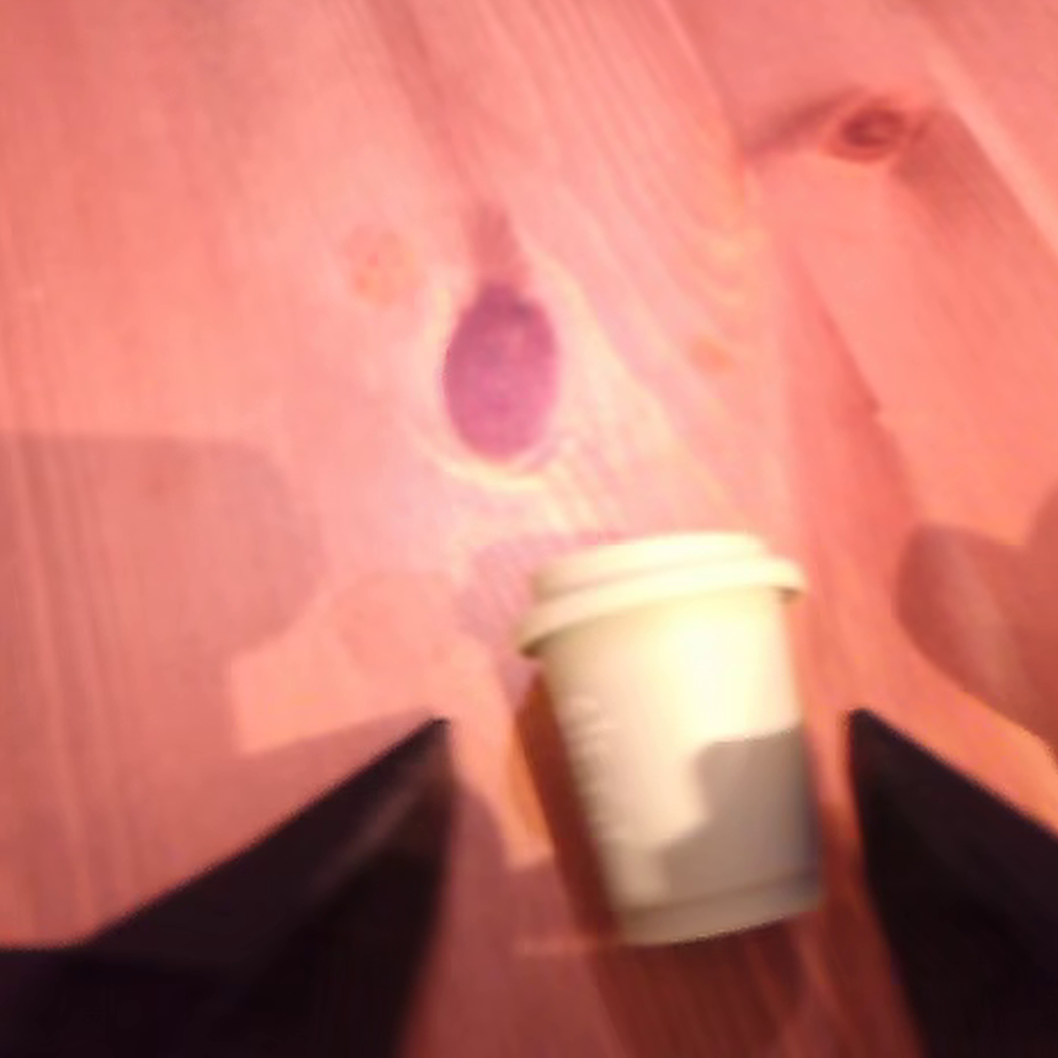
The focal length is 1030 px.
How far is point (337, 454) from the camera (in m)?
0.156
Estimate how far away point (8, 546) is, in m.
0.145
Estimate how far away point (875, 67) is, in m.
0.208
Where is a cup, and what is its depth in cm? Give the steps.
Position in the image: (660, 644)
Edges: (656, 537), (679, 940)
Size in the image = √((679 - 656)² + (940 - 537)²) = 404 px
Actual size ≈ 4.3 cm
Depth = focal length × actual size / size in the image = 1030 × 4.3 / 404 = 11.0 cm
